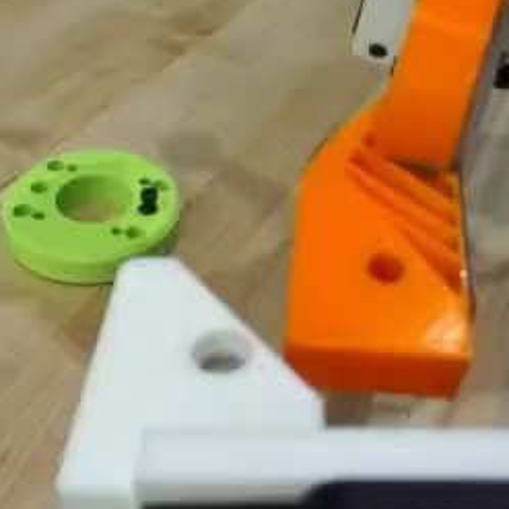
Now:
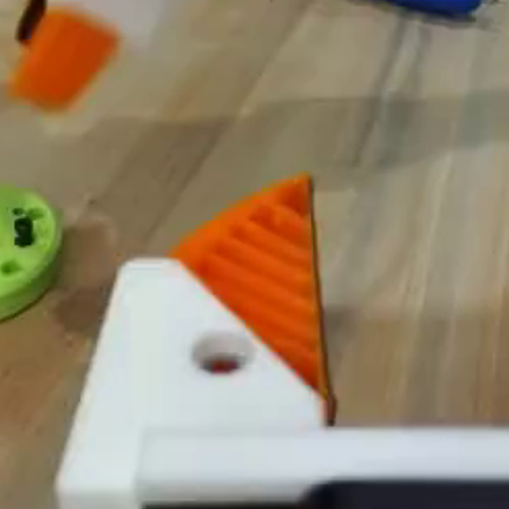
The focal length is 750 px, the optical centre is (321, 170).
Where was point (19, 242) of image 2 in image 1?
[143, 209]
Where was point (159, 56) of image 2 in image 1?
[285, 52]
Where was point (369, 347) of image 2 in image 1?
hidden
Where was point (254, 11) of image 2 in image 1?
hidden
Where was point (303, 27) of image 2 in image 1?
hidden
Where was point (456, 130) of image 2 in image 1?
out of view
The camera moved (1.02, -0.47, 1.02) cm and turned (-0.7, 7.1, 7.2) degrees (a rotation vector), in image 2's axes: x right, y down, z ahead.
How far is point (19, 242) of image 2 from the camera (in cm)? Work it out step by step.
Match in image 1: (143, 209)
Lens distortion: small
Without the rotation = (143, 209) rotated by (0.7, -7.1, -7.2) degrees = (48, 230)
Parallax in x = 48 − 19 = 29 px
Pixels from centre = 48 − 321 = -273 px
Depth = (focal length × move right − pixels from centre × move ahead) ÷ parallax = (750 × 1.02 − (-273) × 1.02) ÷ 29 = (765 − (-278.46)) ÷ 29 = 1043.46 ÷ 29 = 36.0 cm
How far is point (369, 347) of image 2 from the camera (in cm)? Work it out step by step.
Match in image 1: hidden, so can't triangulate
Depth ≈ 35.6 cm
